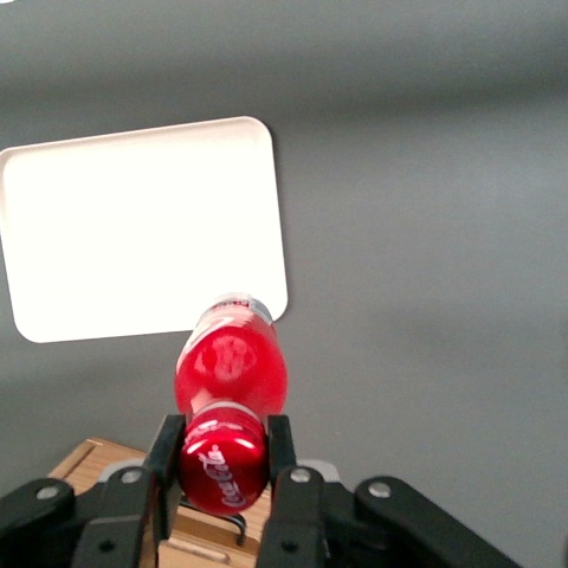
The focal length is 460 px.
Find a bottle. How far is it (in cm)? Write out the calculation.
Position in the image: (232, 381)
Endpoints: (178, 404), (283, 404)
Apparent size = 283 - 178 = 105 px
Actual size: about 4.2 cm
Distance = focal length * actual size / apparent size = 460 * 4.2 / 105 = 18.4 cm
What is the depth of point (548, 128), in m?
0.550
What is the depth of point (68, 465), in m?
0.567
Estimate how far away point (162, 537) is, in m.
0.122
